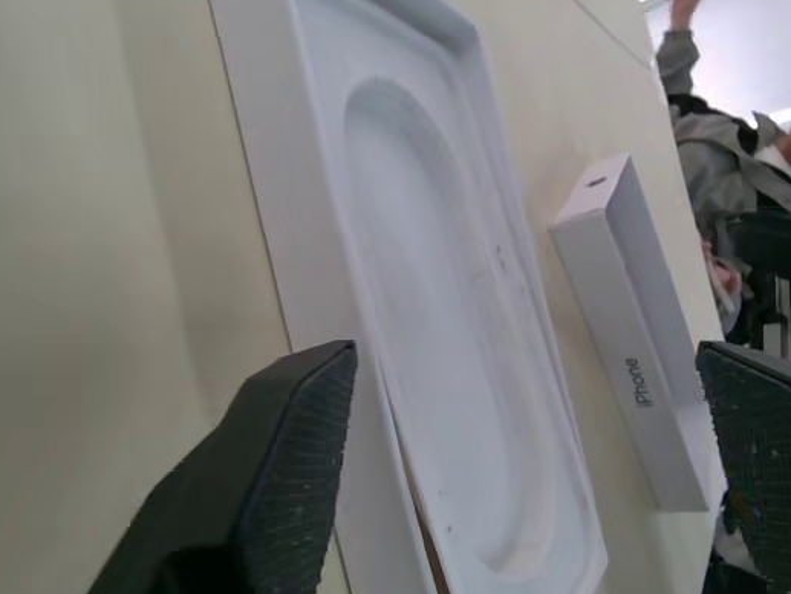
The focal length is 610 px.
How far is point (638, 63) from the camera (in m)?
0.607
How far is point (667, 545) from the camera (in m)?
0.340
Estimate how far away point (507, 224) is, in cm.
20.5
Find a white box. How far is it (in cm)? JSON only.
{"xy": [606, 241], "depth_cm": 28.8}
